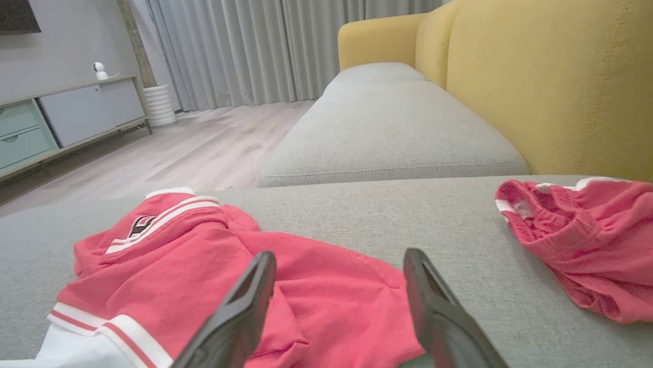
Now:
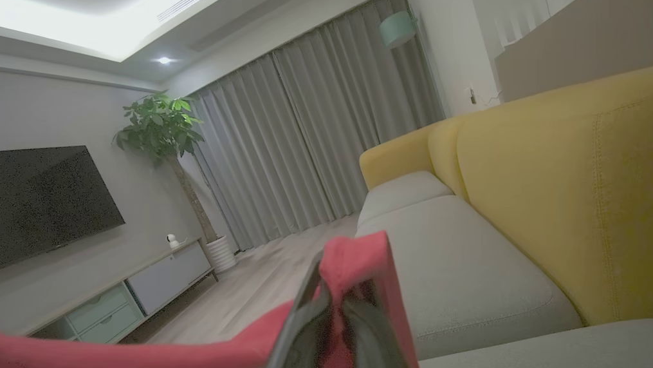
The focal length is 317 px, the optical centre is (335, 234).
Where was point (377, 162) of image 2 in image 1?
[358, 40]
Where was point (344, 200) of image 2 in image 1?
[310, 83]
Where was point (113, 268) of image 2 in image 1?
[21, 83]
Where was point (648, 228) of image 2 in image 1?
[647, 84]
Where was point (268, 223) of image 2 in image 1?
[220, 86]
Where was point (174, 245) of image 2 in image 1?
[101, 76]
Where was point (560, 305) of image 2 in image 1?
[520, 166]
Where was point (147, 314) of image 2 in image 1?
[62, 146]
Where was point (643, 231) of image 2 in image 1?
[640, 86]
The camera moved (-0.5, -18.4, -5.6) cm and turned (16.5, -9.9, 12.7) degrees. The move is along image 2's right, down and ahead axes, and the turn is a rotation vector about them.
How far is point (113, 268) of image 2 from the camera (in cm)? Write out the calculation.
Match in image 1: (21, 83)
Lens distortion: too large to triangulate
Depth ~ 258.1 cm
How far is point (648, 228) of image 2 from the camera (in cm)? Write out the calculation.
Match in image 1: (647, 84)
Lens distortion: too large to triangulate
Depth ~ 46.0 cm
